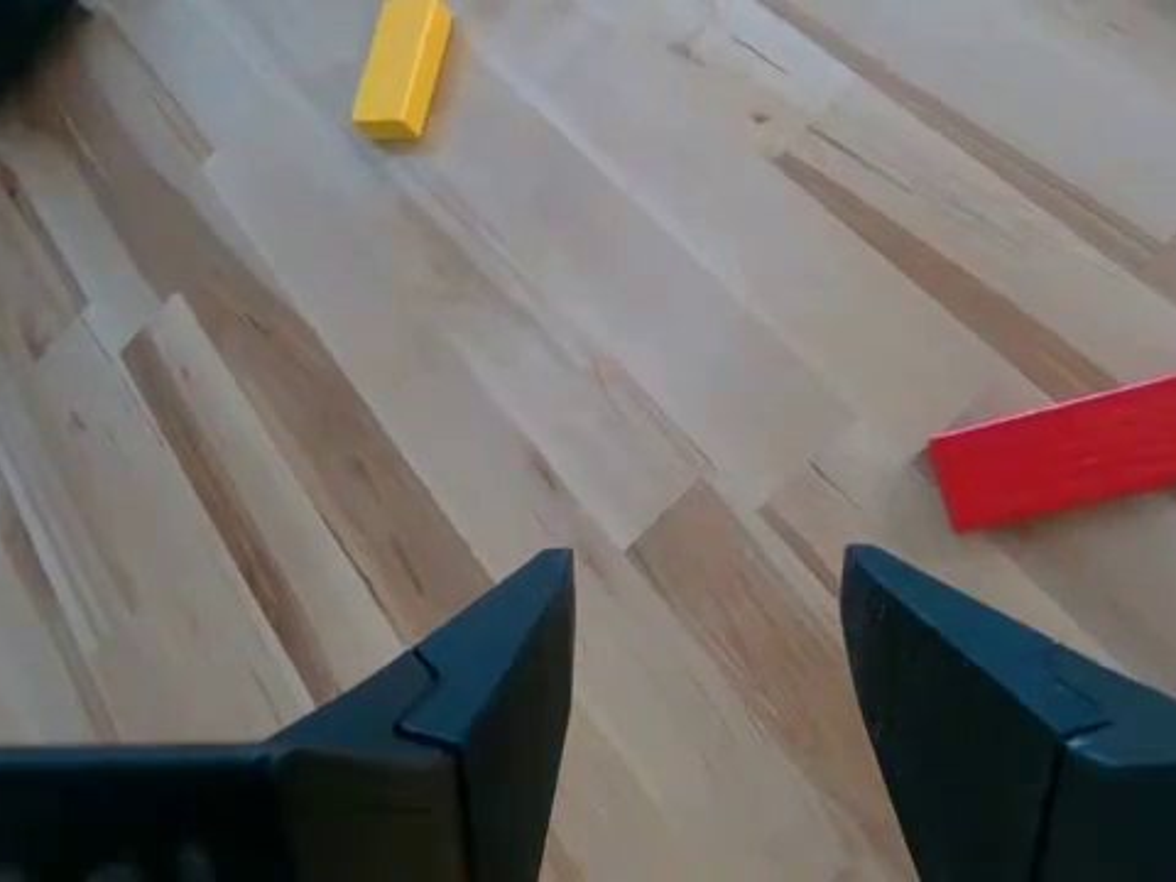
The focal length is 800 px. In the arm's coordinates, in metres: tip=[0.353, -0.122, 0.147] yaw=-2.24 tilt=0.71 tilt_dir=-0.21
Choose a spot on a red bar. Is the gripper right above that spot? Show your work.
Red bar: at (1118, 447)
Where the gripper would land: (852, 626)
Gap right in the picture: about 0.078 m
Gap up in the picture: about 0.048 m
Picture right, in the arm's axes = (cos(yaw), sin(yaw)) = (cos(-2.24), sin(-2.24)) = (-0.620, -0.784)
Picture up, in the arm's axes = (-sin(yaw), cos(yaw)) = (0.784, -0.620)
Move = gap right * picture right + gap up * picture up = 0.078 * (-0.620, -0.784) + 0.048 * (0.784, -0.620) = (-0.011, -0.091) m
Target = tip + move = (0.353, -0.122) + (-0.011, -0.091) = (0.342, -0.213) m
Distance to move = sqrt((-0.011)^2 + (-0.091)^2) = 0.092 m
Lined up (within 0.02 m)? 0.092 >= 0.02, so no
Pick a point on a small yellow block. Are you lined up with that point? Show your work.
Small yellow block: at (403, 67)
Where the gripper would land: (852, 626)
Gap right in the picture: about -0.168 m
Gap up in the picture: about 0.235 m
Picture right, in the arm's axes = (cos(yaw), sin(yaw)) = (cos(-2.24), sin(-2.24)) = (-0.620, -0.784)
Picture up, in the arm's axes = (-sin(yaw), cos(yaw)) = (0.784, -0.620)
Move = gap right * picture right + gap up * picture up = -0.168 * (-0.620, -0.784) + 0.235 * (0.784, -0.620) = (0.288, -0.014) m
Target = tip + move = (0.353, -0.122) + (0.288, -0.014) = (0.641, -0.136) m
Distance to move = sqrt(0.288^2 + (-0.014)^2) = 0.288 m
Lined up (within 0.02 m)? 0.288 >= 0.02, so no
